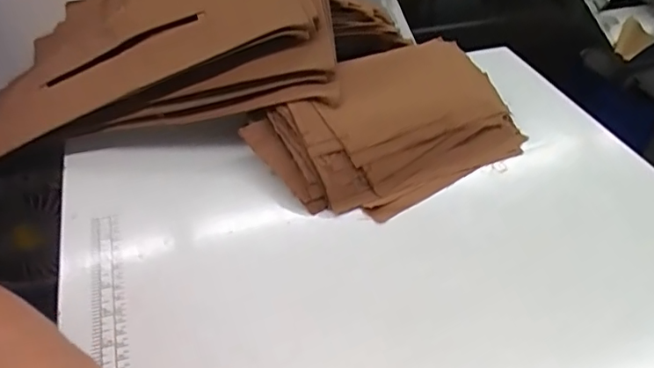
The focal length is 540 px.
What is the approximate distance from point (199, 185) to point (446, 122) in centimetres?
23.9

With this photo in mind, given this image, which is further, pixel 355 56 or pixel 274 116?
pixel 355 56

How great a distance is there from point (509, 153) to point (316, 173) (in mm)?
197

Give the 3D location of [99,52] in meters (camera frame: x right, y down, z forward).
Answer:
(-0.230, -0.133, 0.541)

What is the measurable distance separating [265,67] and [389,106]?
0.12m

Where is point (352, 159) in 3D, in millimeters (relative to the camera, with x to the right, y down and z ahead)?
(23, -21, 465)

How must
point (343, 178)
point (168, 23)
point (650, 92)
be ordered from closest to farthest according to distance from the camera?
point (343, 178) < point (168, 23) < point (650, 92)

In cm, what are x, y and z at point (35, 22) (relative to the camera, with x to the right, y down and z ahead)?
(-39.9, -22.1, 73.2)

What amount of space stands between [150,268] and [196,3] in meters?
0.26

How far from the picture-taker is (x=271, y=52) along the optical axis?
0.50 metres

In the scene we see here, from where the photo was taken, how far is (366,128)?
0.48 m

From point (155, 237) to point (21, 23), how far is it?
43.1 centimetres

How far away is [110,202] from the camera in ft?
1.55

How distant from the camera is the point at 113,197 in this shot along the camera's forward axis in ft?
1.55

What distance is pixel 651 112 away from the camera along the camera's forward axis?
115.5 cm

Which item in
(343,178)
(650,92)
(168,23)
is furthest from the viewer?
(650,92)

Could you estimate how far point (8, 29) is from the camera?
28.49 inches

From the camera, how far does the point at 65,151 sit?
49.7cm

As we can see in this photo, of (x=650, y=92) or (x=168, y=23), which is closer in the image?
(x=168, y=23)

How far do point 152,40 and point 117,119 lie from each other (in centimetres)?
8.5

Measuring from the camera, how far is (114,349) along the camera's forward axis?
355 millimetres

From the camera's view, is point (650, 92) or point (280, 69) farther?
point (650, 92)

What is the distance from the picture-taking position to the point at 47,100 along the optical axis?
51.3cm
